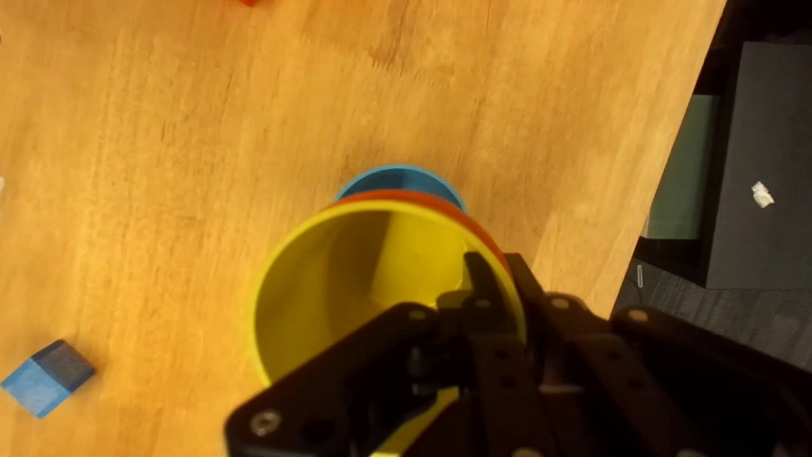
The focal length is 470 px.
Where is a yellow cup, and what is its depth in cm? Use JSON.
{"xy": [370, 256], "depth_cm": 21.8}
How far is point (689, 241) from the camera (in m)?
0.723
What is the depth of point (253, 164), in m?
0.311
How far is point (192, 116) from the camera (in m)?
0.303
